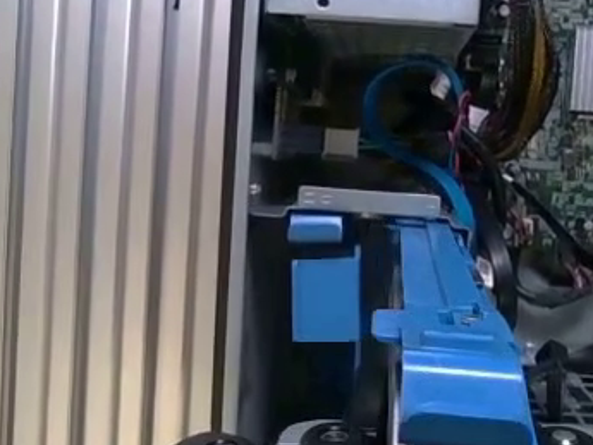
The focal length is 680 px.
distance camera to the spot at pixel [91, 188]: 38.5 cm
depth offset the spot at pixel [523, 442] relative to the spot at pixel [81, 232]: -28.9 cm
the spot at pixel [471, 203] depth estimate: 25.4 cm
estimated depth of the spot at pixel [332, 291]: 21.3 cm
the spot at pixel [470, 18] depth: 19.0 cm
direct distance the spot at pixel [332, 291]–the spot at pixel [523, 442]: 11.6 cm
